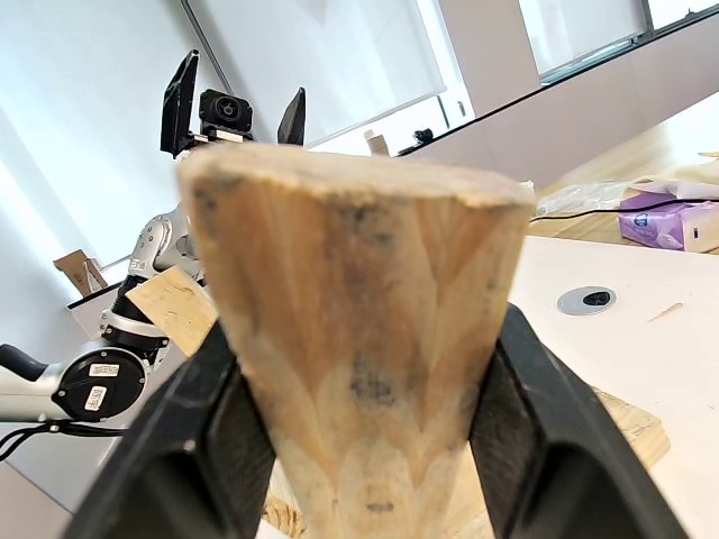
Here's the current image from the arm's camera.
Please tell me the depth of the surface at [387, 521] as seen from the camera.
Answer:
7.8cm
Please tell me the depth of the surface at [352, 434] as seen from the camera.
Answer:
6.5cm
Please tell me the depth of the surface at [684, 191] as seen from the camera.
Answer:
40.4cm
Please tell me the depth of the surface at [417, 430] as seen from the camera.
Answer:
6.5cm
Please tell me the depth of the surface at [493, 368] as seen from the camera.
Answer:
6.2cm
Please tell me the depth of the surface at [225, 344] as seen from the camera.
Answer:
6.3cm
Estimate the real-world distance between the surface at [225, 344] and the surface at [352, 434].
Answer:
2.9cm
